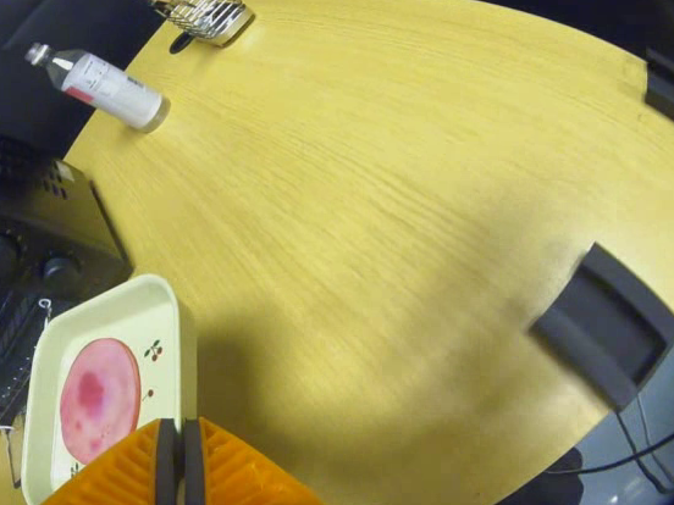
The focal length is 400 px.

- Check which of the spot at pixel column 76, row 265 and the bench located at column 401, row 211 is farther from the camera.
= spot at pixel column 76, row 265
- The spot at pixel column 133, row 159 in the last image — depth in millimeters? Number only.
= 444
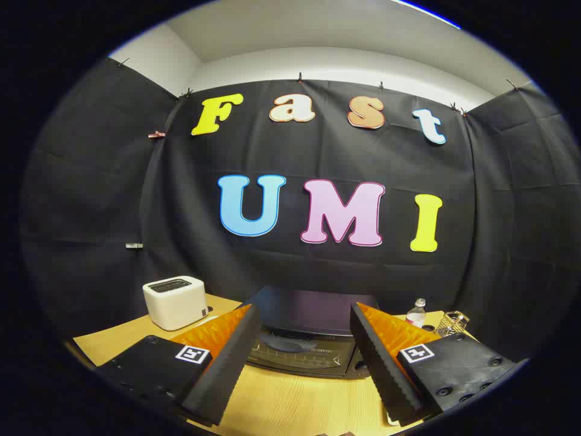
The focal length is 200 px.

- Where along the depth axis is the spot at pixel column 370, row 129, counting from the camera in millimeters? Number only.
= 882
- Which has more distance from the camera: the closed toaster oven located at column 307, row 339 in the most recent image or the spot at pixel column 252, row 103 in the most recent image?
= spot at pixel column 252, row 103 in the most recent image
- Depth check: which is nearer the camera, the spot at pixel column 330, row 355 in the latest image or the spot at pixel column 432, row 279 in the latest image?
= spot at pixel column 330, row 355 in the latest image
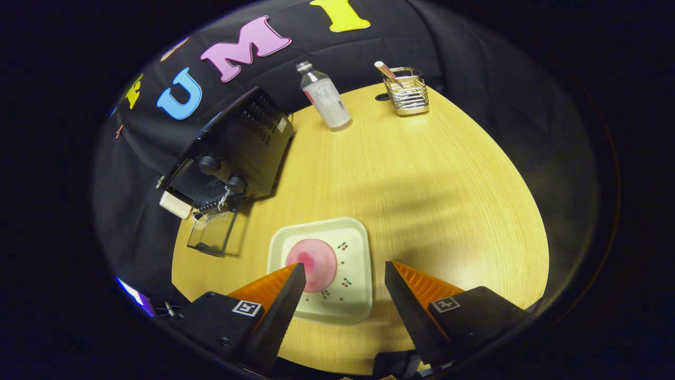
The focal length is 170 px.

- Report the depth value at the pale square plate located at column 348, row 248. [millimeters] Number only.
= 210
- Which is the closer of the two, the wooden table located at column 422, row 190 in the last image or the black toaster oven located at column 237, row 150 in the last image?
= wooden table
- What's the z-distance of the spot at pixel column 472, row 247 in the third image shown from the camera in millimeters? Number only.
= 142
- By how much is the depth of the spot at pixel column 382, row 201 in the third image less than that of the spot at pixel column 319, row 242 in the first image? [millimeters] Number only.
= 53
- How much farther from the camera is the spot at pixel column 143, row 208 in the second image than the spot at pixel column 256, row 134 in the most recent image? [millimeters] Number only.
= 668
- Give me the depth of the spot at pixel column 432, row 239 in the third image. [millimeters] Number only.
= 170
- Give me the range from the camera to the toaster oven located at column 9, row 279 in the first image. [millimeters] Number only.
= 260
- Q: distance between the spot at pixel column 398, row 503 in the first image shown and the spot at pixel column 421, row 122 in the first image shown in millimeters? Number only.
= 273
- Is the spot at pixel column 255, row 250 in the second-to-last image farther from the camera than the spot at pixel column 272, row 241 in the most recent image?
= yes
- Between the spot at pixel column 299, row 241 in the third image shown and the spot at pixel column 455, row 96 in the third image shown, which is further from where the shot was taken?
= spot at pixel column 455, row 96 in the third image shown
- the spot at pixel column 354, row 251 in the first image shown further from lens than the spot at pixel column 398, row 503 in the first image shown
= yes
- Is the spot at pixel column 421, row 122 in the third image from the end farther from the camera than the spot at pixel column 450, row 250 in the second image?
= no
